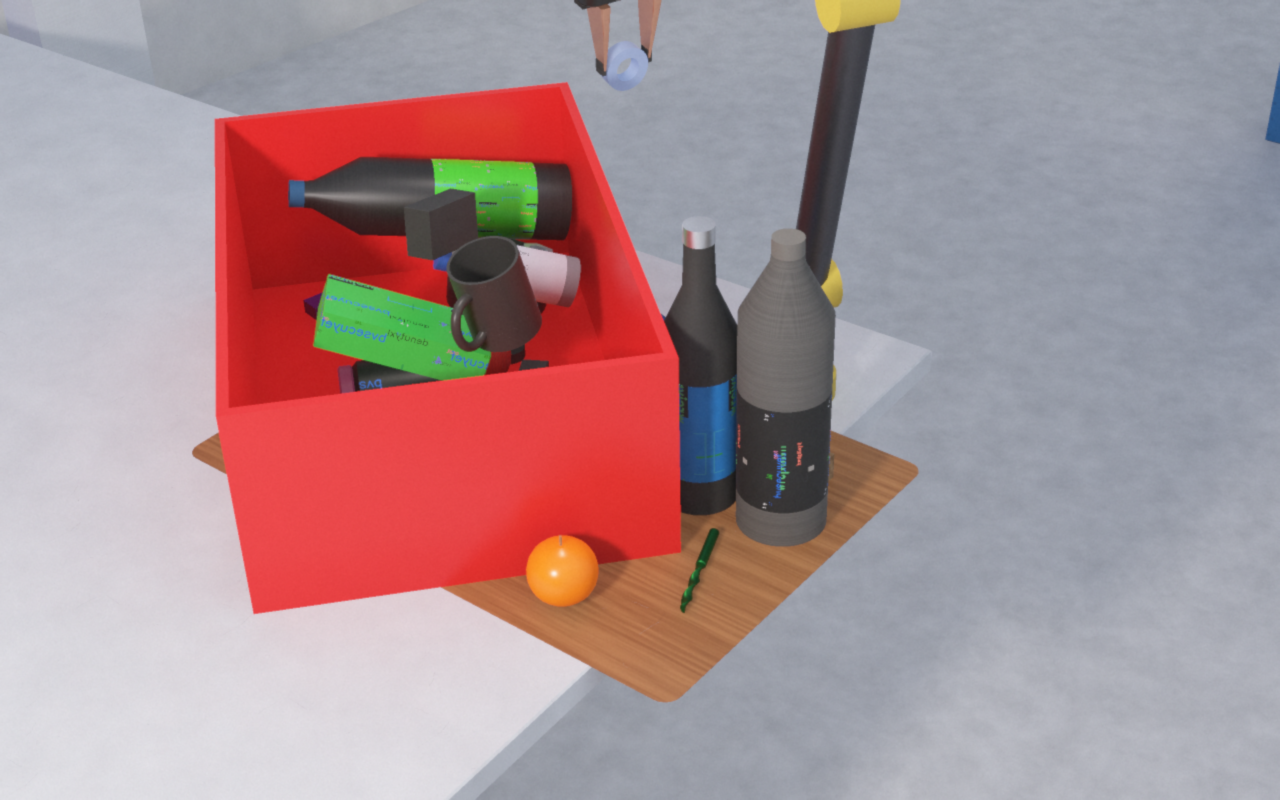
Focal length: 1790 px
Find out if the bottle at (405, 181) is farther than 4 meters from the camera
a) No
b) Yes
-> a
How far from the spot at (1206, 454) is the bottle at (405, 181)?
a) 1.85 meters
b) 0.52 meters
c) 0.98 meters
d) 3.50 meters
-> a
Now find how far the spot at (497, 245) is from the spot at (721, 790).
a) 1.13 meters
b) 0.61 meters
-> a
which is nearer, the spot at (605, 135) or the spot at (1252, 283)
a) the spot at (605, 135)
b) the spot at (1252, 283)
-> b
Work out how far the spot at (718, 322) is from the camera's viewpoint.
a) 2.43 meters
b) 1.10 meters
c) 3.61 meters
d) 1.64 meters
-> d
